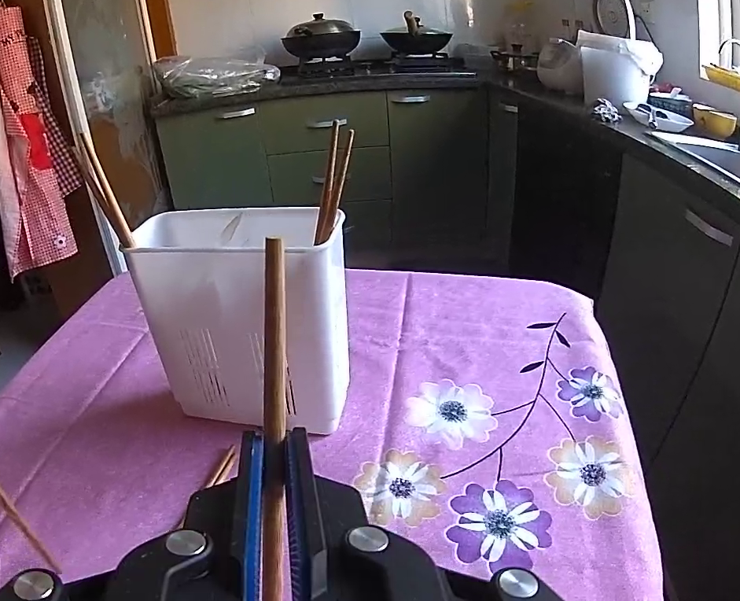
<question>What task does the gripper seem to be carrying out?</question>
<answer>It seems to be picking up chopsticks and putting them into a white container.</answer>
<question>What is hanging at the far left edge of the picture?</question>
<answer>It is a red-and-white checked apron.</answer>
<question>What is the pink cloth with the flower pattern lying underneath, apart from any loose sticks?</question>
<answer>A white plastic container.</answer>
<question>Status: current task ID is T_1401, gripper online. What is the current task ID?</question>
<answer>T_1401</answer>
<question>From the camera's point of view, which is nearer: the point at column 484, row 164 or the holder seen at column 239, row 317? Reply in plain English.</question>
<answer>the holder seen at column 239, row 317</answer>
